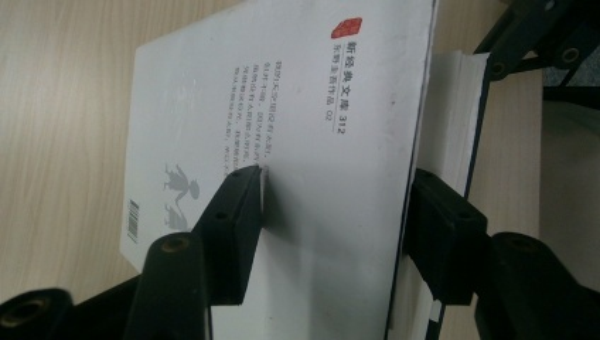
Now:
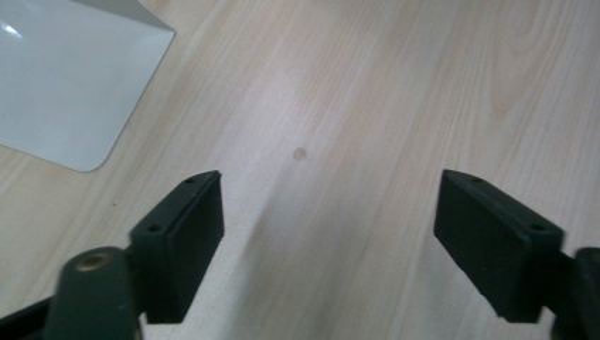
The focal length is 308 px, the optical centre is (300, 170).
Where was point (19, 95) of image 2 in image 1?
out of view
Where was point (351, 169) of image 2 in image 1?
out of view
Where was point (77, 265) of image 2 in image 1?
on the gripper
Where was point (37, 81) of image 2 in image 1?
out of view
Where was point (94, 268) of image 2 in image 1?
on the gripper
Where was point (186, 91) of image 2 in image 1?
out of view
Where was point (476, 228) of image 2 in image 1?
on the gripper
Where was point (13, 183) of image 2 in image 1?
out of view
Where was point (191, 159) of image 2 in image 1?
out of view
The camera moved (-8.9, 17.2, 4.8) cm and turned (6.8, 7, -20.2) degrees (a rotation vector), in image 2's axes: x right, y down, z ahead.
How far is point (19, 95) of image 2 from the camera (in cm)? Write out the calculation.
Match in image 1: out of view, so can't triangulate
Depth ≈ 15.4 cm
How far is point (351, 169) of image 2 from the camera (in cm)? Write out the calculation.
Match in image 1: out of view, so can't triangulate
Depth ≈ 14.3 cm
